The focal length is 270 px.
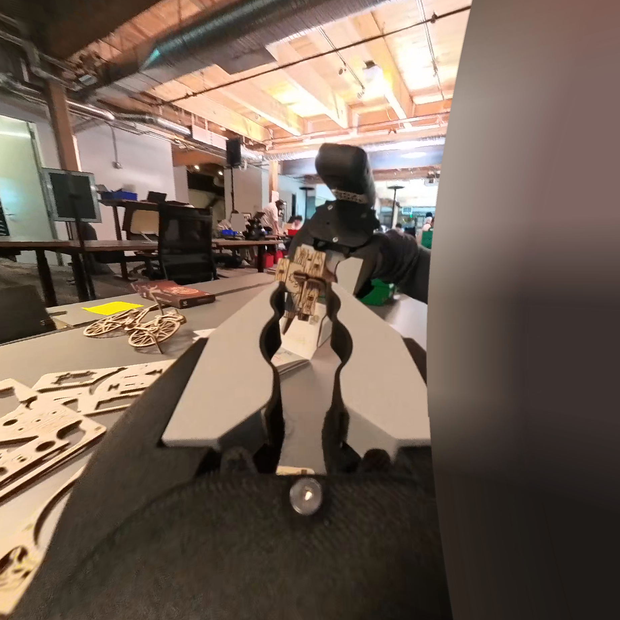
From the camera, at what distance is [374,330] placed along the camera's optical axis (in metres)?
0.099

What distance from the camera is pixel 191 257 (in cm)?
230.4

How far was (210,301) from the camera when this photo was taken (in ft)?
2.082

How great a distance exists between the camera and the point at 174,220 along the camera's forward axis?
2070mm

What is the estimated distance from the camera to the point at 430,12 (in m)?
3.292

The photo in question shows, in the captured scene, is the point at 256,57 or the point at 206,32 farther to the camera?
the point at 256,57

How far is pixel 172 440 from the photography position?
6.3 cm

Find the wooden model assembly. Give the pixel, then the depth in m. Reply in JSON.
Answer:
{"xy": [302, 281], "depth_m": 0.140}

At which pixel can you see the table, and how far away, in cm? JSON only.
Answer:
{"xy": [92, 349], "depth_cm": 37.7}

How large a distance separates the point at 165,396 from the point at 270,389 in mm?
29

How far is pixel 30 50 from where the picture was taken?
127.26 inches

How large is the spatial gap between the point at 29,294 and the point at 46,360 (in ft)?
0.800

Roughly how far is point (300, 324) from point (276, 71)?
559.4cm

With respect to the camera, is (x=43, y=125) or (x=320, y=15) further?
(x=43, y=125)

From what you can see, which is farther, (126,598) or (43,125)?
(43,125)

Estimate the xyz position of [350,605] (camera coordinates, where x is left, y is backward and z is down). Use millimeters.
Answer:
(-6, -38, 42)

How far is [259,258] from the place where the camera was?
395.8 centimetres

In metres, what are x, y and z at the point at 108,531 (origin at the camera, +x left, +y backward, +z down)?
(0.036, -0.048, 0.040)

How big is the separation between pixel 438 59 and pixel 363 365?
5.900 metres
